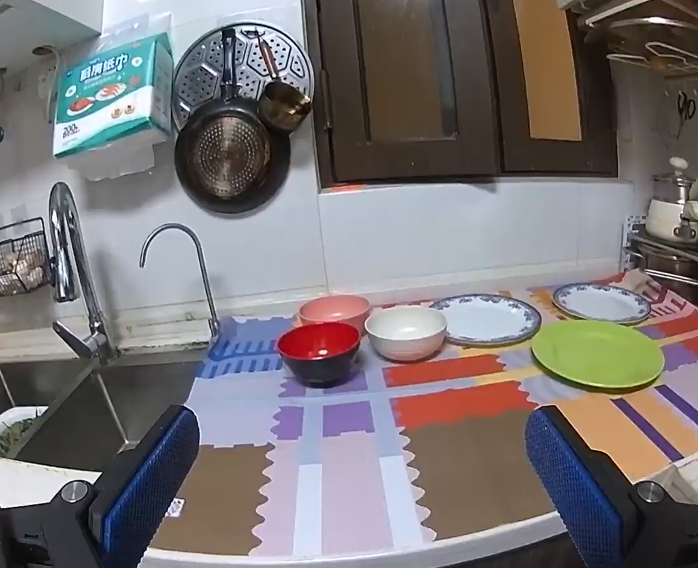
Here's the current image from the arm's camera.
Operator: What is the depth value of the surface at (194, 293)?
[a] 1.22 metres
[b] 0.78 metres
Robot: [b] 0.78 metres
Operator: Given the surface at (500, 20) and the surface at (504, 447), return the one closer to the camera.
[a] the surface at (504, 447)
[b] the surface at (500, 20)
Robot: [a] the surface at (504, 447)
Operator: Give me the depth of the surface at (416, 125).
[a] 0.76 metres
[b] 0.30 metres
[c] 0.48 metres
Robot: [a] 0.76 metres
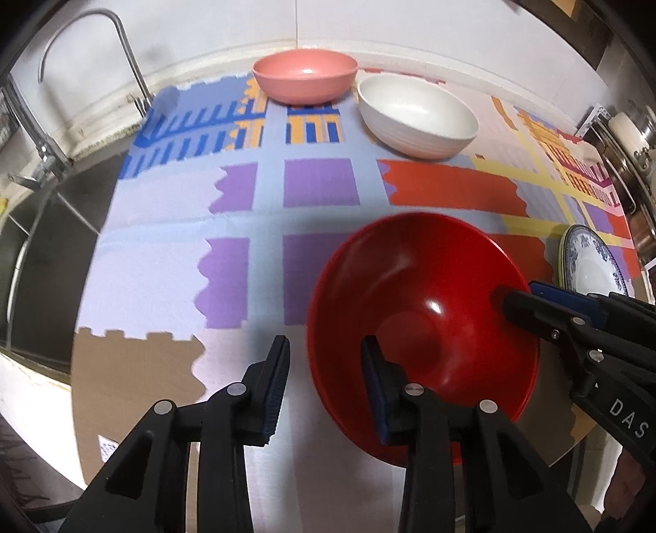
Operator: What is the depth value of the surface at (493, 319)?
[a] 0.12 metres
[b] 0.07 metres
Robot: [a] 0.12 metres
Operator: Given the surface at (141, 163) and the surface at (366, 442), return the one closer to the camera.
[a] the surface at (366, 442)
[b] the surface at (141, 163)
Robot: [a] the surface at (366, 442)
Operator: Give me the depth of the surface at (156, 226).
[a] 0.37 metres
[b] 0.18 metres
Robot: [b] 0.18 metres
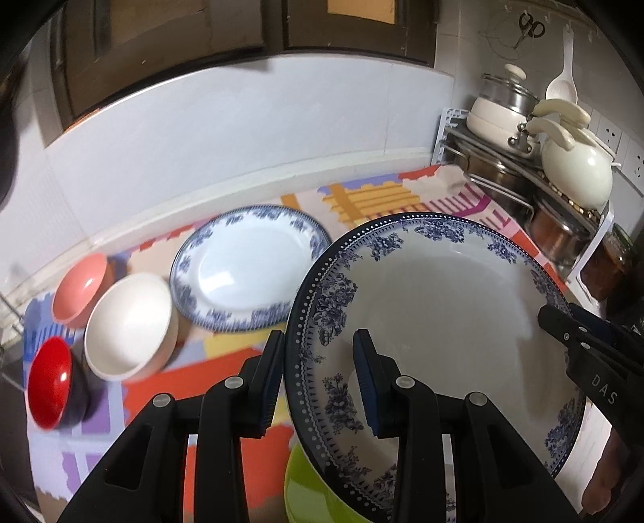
Operator: What is the depth value of the surface at (344, 412)?
[a] 0.10 metres
[b] 0.07 metres
Robot: [a] 0.10 metres
Operator: Given the surface at (185, 362) and the surface at (286, 368), return the one closer to the camera.
[a] the surface at (286, 368)
[b] the surface at (185, 362)
Robot: [a] the surface at (286, 368)
Operator: Give me the depth of the surface at (180, 172).
[a] 0.31 metres
[b] 0.18 metres
Robot: [a] 0.31 metres
